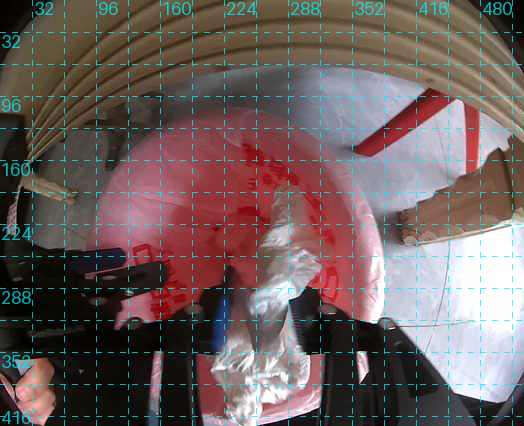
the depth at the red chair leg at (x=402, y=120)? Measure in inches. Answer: 9.3 in
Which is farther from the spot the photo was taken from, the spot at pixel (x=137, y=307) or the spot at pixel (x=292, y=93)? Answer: the spot at pixel (x=292, y=93)
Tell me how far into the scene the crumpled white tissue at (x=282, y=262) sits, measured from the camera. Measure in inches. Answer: 3.9 in
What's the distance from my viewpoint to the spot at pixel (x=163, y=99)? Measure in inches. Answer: 21.3 in
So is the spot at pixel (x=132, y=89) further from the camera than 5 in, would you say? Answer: no
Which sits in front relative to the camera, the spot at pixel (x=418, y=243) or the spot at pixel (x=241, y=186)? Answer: the spot at pixel (x=241, y=186)
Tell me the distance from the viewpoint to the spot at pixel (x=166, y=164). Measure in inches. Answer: 7.1 in
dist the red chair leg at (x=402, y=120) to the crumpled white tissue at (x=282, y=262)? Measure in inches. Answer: 12.6 in
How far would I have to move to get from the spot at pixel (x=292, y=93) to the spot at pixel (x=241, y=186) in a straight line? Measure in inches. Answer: 14.6 in
